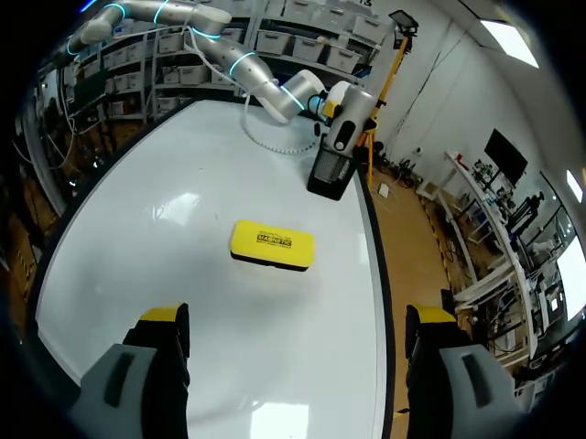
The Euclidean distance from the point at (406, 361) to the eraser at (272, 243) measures 131.2 centimetres.
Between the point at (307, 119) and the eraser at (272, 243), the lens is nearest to the eraser at (272, 243).
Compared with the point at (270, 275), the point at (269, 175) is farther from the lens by 12.9 centimetres.
